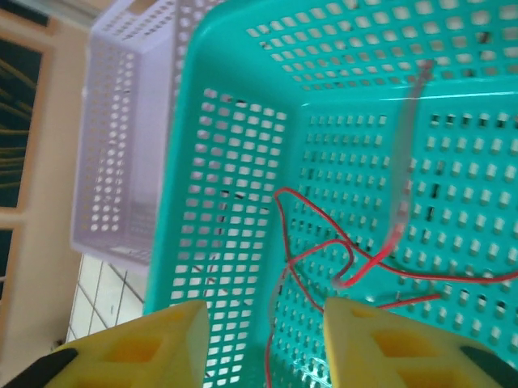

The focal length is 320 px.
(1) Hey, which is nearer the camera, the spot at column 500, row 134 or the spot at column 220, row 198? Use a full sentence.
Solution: Comparing the spot at column 500, row 134 with the spot at column 220, row 198, the nearer to the camera is the spot at column 500, row 134.
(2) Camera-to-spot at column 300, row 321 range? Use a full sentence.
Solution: The depth of the spot at column 300, row 321 is 27 cm.
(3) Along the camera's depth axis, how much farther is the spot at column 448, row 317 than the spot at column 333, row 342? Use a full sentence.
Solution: The extra depth of the spot at column 448, row 317 over the spot at column 333, row 342 is 11 cm.
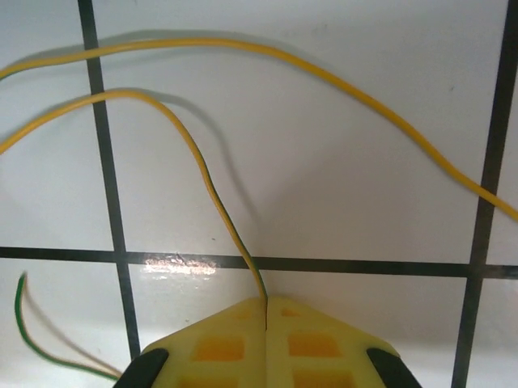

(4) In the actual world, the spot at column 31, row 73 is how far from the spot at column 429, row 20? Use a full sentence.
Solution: Taking depth into account, the spot at column 31, row 73 and the spot at column 429, row 20 are 10 cm apart.
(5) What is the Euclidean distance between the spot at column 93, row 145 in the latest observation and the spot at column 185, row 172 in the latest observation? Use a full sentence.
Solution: The vector from the spot at column 93, row 145 in the latest observation to the spot at column 185, row 172 in the latest observation has a length of 3 cm.
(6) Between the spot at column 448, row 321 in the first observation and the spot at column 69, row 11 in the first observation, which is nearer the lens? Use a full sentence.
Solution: Comparing the spot at column 69, row 11 in the first observation and the spot at column 448, row 321 in the first observation, the smaller distance from the camera belongs to the spot at column 448, row 321 in the first observation.
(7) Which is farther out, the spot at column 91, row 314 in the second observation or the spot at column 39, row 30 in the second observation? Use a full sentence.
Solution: Looking at the spot at column 91, row 314 in the second observation and the spot at column 39, row 30 in the second observation, the one further back is the spot at column 91, row 314 in the second observation.
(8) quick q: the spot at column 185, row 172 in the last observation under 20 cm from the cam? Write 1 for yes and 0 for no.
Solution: 1
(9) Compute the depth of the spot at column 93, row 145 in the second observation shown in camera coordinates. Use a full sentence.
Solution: Looking through the camera, the spot at column 93, row 145 in the second observation shown is about 9 cm away.
